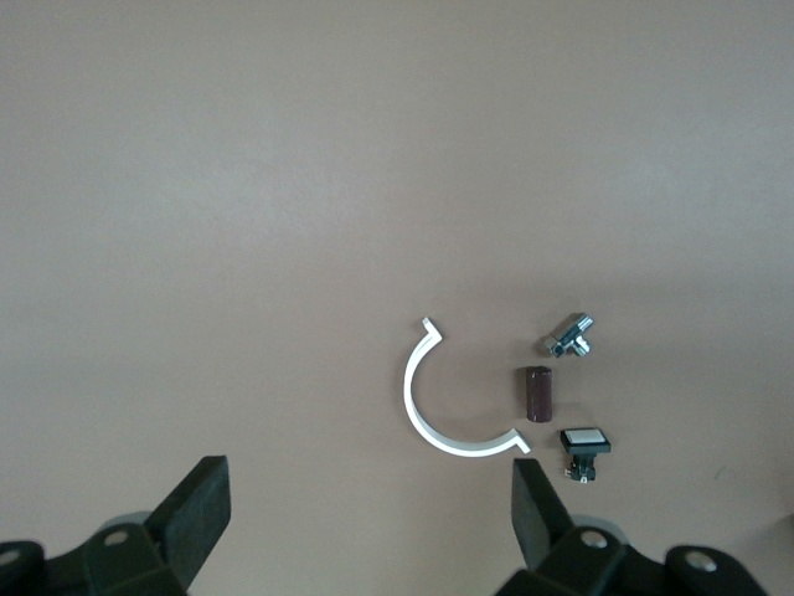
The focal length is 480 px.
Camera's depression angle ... 82°
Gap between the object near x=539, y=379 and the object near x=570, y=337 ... 17 mm
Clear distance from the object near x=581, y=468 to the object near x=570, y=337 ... 84 mm
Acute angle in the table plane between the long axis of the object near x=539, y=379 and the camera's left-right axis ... 88°
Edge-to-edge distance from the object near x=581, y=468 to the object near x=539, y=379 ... 31 mm
